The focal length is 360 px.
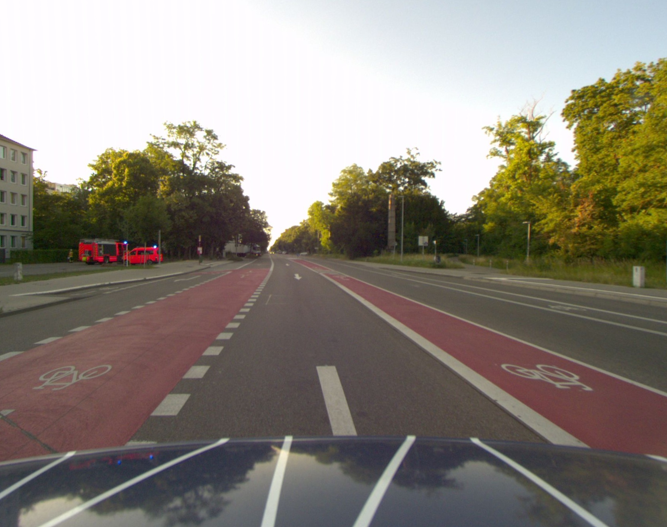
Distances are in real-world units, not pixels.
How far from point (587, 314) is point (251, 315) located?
9394 millimetres

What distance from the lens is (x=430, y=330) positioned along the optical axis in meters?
7.97

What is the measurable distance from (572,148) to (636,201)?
16682 mm

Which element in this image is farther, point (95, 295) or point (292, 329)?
point (95, 295)

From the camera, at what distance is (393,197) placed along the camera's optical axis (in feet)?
216

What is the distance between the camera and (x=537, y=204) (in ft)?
111

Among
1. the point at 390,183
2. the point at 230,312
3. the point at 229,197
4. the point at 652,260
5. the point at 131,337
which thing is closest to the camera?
the point at 131,337

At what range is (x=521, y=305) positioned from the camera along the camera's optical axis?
500 inches

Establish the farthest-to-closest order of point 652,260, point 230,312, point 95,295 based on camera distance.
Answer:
point 652,260 > point 95,295 > point 230,312

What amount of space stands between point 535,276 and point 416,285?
1123 centimetres

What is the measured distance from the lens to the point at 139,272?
24.8 meters

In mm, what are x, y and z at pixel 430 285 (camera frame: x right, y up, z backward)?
(4665, -1099, -18980)

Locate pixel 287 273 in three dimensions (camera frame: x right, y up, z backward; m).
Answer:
(-3.46, -0.72, -25.81)

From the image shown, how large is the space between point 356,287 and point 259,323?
347 inches

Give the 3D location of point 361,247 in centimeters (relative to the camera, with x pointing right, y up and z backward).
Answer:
(550, 344, -8020)

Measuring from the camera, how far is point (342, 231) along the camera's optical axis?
6442 cm

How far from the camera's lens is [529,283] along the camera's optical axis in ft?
67.1

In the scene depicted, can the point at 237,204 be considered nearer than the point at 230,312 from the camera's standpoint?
No

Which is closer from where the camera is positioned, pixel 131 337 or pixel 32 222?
pixel 131 337

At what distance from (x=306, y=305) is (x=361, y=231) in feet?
174

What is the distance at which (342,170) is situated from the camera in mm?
77823

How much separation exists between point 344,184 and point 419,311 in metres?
67.5

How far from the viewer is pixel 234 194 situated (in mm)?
54591
